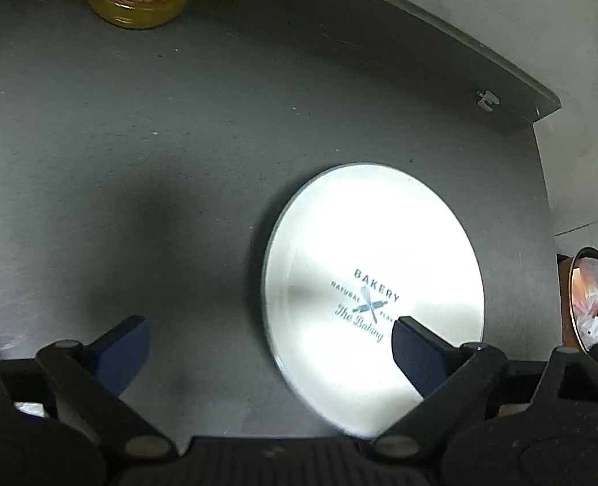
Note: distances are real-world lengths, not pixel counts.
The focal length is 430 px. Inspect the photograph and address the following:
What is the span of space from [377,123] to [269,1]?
13.1 centimetres

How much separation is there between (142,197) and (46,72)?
103mm

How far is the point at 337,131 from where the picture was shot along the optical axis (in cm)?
30.0

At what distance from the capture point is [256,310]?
24.1 cm

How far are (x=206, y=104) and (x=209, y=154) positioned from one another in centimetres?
3.6

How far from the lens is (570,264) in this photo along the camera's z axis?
64.6cm

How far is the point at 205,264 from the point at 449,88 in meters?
0.296

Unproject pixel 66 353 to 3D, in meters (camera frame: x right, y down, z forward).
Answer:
(-0.055, 0.027, 0.089)

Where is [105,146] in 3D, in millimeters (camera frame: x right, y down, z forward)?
(-110, -54, 221)

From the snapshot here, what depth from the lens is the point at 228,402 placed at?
0.723ft

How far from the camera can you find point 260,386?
9.10 inches

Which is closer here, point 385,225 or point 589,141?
point 385,225

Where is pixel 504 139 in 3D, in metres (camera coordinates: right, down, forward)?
(0.218, -0.106, 0.406)

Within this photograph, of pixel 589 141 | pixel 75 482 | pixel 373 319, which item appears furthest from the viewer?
pixel 589 141

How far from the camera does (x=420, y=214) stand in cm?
28.5

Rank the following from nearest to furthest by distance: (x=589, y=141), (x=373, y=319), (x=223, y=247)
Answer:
(x=223, y=247)
(x=373, y=319)
(x=589, y=141)

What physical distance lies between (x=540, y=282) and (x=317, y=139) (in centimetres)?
27.2

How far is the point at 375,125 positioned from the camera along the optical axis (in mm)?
319

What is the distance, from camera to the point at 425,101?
0.357 m

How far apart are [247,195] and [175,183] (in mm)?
44

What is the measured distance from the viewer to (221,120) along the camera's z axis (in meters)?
0.259

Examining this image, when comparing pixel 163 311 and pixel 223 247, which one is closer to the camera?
pixel 163 311

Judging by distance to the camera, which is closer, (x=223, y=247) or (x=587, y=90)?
(x=223, y=247)
